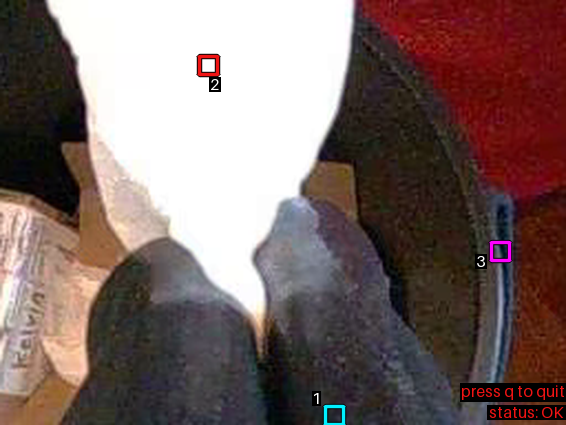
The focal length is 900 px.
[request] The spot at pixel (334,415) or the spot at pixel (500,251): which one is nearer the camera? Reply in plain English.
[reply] The spot at pixel (334,415) sits closer.
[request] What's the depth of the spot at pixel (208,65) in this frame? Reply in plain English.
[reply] Depth: 9.2 cm.
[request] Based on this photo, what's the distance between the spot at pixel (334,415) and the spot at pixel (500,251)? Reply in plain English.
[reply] Somewhere around 29.5 cm.
